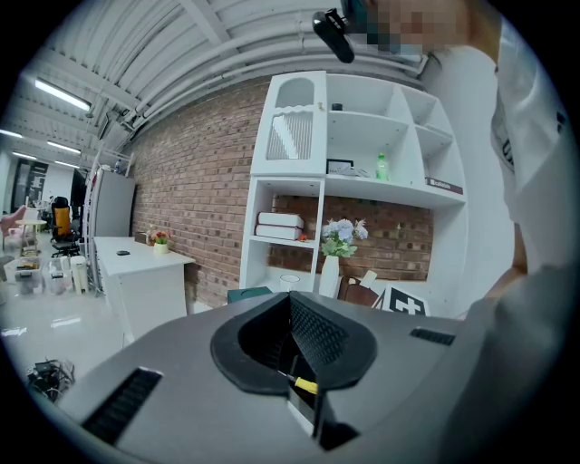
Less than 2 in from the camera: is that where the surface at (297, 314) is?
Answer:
No
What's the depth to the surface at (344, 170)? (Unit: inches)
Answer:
Roughly 17.6 in from the viewpoint.
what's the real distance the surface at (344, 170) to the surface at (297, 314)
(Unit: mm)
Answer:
Best guess: 486 mm.
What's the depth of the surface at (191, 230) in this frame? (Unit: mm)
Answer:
Roughly 986 mm.
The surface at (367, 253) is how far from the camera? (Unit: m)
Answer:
It's about 0.704 m away.
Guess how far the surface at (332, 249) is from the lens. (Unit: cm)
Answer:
About 51.4 cm from the camera.
